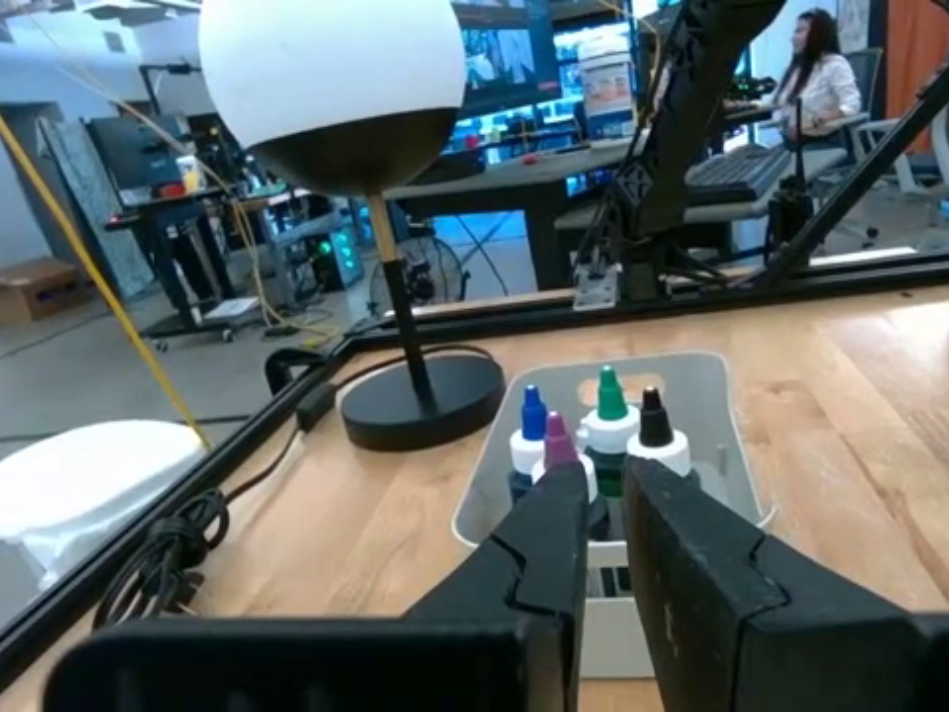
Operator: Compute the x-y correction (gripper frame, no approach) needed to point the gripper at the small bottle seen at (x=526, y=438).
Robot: left: 0.6in, then down: 3.3in
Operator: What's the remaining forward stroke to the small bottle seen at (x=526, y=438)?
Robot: 7.0in
